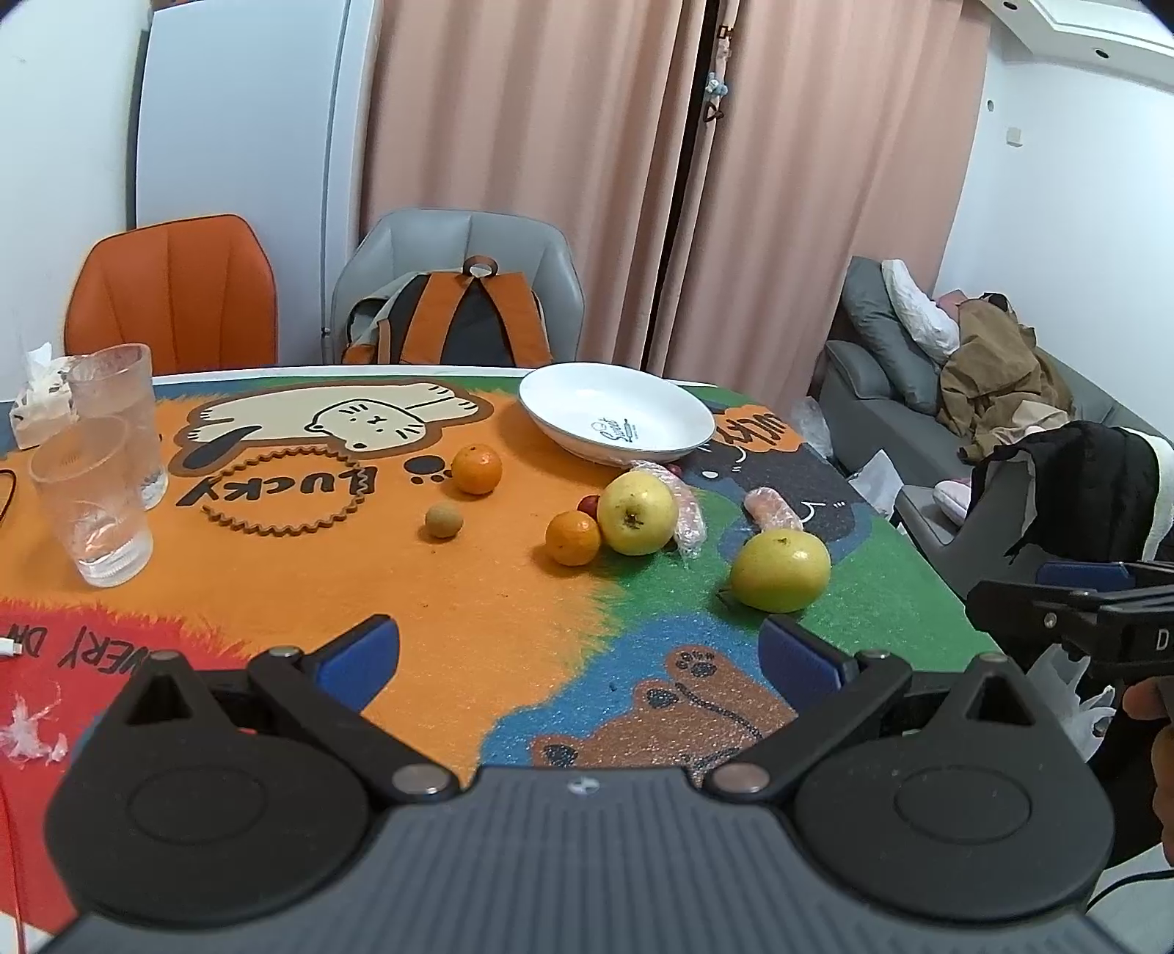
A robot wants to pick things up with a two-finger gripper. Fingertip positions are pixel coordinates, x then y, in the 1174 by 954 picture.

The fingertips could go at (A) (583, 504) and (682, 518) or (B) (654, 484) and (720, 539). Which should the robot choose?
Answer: A

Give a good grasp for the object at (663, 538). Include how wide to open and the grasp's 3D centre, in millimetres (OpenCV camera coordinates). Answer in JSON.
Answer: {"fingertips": [[594, 494], [649, 561]], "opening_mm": 81, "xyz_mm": [28, 26, 390]}

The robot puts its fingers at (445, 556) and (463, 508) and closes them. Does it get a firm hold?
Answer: Yes

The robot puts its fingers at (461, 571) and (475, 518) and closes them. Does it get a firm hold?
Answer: No

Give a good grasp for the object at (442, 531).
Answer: [[401, 522], [489, 534]]

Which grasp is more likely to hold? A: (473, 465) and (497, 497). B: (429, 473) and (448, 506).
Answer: A

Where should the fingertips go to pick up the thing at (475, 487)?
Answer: [[434, 479], [518, 481]]

